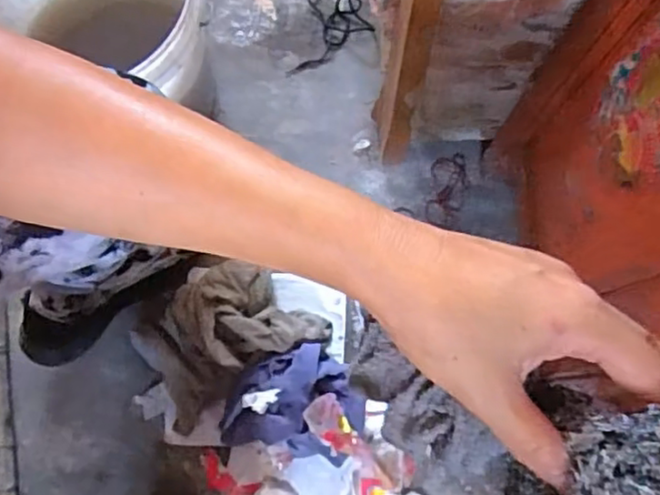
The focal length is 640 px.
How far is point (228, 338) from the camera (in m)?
0.759
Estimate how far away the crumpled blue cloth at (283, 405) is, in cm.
75.9
